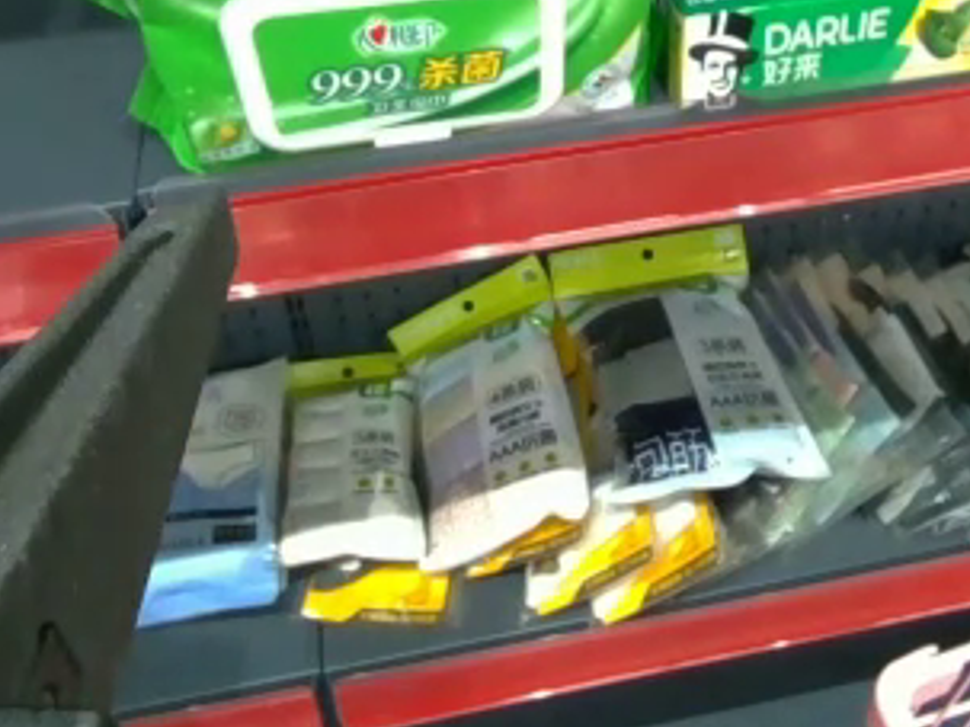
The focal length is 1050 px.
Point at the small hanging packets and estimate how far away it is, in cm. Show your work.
Position in the image: (488, 440)
Endpoints: (472, 285), (508, 542)
Size in the image = sqrt((508 - 472)**2 + (542 - 285)**2) = 260 px
Physical size ~ 21.2 cm
Distance from the camera = focal length * physical size / size in the image = 1050 * 21.2 / 260 = 85.6 cm
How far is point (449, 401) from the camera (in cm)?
84.2
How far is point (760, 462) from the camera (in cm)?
81.7
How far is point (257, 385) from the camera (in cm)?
84.1
